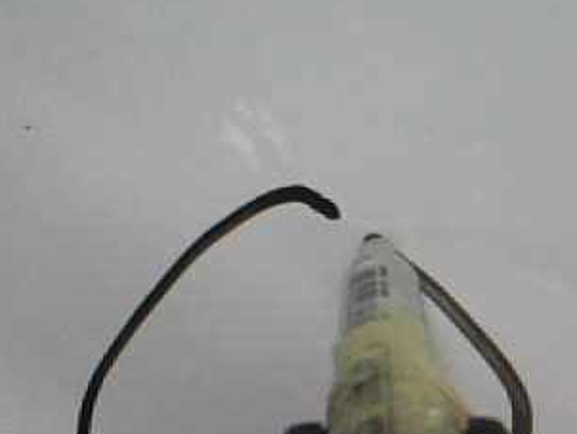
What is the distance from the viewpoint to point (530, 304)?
18.3 cm

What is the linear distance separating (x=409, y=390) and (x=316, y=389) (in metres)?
0.099

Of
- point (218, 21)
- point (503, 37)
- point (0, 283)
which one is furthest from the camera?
point (0, 283)

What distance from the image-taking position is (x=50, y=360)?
239mm

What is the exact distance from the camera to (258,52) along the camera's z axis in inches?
8.32

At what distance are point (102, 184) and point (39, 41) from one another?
0.129 feet

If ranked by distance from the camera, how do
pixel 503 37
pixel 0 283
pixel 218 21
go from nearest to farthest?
pixel 503 37 < pixel 218 21 < pixel 0 283

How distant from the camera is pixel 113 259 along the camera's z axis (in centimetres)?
23.0

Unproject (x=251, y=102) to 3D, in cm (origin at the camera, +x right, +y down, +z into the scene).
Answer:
(-0.8, -2.6, 21.2)

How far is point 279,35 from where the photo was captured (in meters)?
0.209

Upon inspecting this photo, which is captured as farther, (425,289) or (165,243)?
(165,243)

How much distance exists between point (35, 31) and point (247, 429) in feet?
0.360

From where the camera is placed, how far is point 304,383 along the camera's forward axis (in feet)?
0.679

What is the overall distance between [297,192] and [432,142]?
0.033 m

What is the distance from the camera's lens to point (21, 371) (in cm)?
24.3

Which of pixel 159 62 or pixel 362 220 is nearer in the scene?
pixel 362 220

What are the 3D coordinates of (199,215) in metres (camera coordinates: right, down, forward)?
(-0.020, 0.000, 0.219)

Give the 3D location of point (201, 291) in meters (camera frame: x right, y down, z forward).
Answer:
(-0.020, 0.017, 0.219)

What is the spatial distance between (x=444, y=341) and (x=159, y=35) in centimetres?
9.7

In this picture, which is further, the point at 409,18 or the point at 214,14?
the point at 214,14

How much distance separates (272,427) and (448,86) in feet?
0.278

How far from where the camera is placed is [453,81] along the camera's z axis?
190 millimetres

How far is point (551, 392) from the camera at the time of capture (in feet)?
0.594
